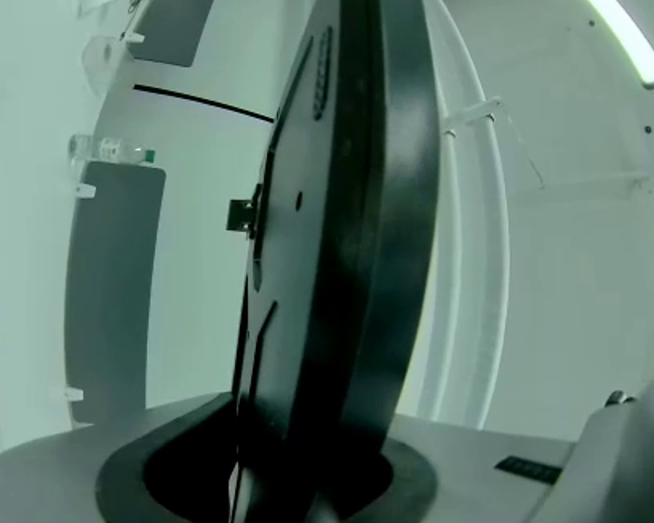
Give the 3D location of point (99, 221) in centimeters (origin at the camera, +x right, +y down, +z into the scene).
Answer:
(-61.8, -12.7, 48.1)

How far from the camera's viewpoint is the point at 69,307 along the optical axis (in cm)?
41.5

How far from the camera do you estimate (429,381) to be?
0.980 m

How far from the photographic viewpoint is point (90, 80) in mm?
365

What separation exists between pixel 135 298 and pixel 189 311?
0.347 m

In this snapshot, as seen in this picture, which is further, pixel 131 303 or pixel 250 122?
pixel 250 122

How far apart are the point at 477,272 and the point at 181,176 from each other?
125.3 cm

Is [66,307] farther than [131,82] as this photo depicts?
No

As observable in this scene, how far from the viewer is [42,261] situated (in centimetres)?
29.9

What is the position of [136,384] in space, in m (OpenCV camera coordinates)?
(-0.543, 0.370, 0.513)

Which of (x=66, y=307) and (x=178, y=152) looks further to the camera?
(x=178, y=152)

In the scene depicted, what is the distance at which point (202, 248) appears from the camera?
912 millimetres

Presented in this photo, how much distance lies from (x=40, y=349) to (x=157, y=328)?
50.2cm

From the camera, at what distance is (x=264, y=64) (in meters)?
1.174

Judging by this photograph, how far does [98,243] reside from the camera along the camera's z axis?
0.477m

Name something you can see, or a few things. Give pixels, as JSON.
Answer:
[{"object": "keyboard", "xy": [350, 192]}]

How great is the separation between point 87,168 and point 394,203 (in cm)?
83.5

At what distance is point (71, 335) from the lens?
0.410 m
